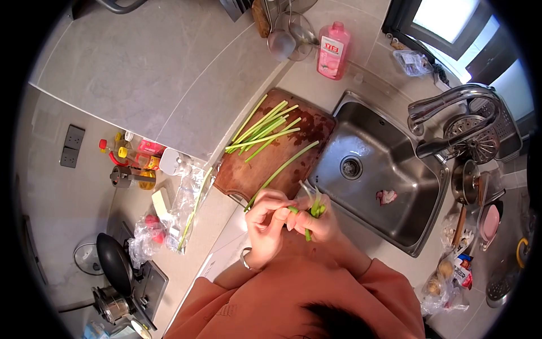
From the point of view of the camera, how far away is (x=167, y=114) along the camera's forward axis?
11.48 inches

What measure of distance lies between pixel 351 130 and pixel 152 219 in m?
0.935

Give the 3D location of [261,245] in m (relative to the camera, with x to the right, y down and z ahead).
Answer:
(-0.025, 0.110, 0.237)

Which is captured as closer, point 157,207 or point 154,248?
point 154,248

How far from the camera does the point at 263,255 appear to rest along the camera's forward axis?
0.805ft

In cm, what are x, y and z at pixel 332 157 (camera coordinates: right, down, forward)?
(24.1, -6.1, 74.3)

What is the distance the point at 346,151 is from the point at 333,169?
0.107 m

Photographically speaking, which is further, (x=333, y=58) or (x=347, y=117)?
(x=347, y=117)

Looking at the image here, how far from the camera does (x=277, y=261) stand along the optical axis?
0.309 meters

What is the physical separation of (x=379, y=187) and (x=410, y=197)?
0.187 meters

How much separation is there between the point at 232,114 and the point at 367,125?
1.796 ft

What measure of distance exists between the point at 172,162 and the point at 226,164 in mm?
190

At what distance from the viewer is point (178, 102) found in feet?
0.982

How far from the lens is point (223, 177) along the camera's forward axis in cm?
54.0

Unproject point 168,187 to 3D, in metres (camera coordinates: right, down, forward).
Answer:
(-0.440, 0.068, 0.596)

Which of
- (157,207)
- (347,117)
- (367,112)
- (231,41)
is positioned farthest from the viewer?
(347,117)

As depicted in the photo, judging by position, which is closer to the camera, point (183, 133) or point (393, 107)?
point (183, 133)

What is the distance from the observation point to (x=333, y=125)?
0.516m

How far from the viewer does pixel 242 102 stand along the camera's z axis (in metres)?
0.519

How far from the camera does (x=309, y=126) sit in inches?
20.74

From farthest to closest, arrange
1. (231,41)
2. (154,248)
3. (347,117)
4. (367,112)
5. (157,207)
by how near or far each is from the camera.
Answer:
1. (347,117)
2. (367,112)
3. (157,207)
4. (154,248)
5. (231,41)

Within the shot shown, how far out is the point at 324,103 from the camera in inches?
22.00

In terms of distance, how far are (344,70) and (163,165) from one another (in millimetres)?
747
